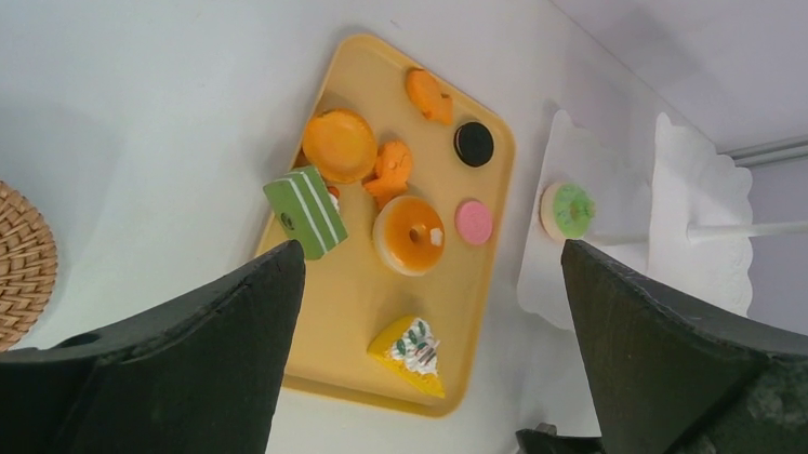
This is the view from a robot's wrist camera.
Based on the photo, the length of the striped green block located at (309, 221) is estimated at 2.6 inches.
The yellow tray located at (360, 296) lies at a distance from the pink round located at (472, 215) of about 5.6 inches.
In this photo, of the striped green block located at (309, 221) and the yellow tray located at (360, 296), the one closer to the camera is the striped green block.
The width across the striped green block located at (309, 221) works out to 1.6 inches.
